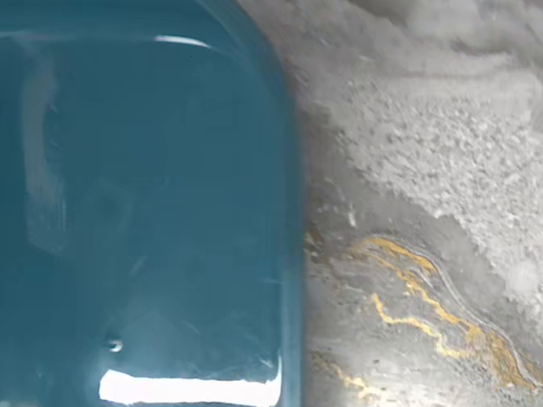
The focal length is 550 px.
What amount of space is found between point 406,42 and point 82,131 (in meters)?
0.117

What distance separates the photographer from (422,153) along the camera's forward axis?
0.188 meters

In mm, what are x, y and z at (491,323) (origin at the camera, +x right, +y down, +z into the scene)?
(83, 42, 193)

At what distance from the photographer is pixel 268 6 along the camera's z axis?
192 mm

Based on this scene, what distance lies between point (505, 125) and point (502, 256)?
0.045 metres

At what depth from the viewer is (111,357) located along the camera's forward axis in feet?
0.740

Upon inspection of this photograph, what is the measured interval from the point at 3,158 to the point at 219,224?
79 mm

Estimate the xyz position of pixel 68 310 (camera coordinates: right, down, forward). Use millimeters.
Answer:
(-71, 36, 225)

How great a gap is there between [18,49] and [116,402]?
12.5cm

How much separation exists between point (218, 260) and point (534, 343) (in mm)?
121

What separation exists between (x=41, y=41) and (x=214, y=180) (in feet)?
0.237

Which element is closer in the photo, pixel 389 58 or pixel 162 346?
pixel 389 58

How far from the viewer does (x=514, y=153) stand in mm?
180

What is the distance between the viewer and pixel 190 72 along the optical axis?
197mm

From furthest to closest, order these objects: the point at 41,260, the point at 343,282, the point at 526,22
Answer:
the point at 41,260 > the point at 343,282 > the point at 526,22

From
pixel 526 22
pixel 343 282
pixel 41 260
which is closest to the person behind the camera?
pixel 526 22

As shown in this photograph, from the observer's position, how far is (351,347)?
0.679 ft

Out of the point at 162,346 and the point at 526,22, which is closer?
the point at 526,22

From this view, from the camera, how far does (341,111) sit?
0.192 meters

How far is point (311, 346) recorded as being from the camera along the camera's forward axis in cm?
21.0

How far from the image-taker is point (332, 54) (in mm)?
189

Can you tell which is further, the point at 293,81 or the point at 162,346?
the point at 162,346

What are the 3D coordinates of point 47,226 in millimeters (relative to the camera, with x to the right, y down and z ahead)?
(-77, 7, 221)
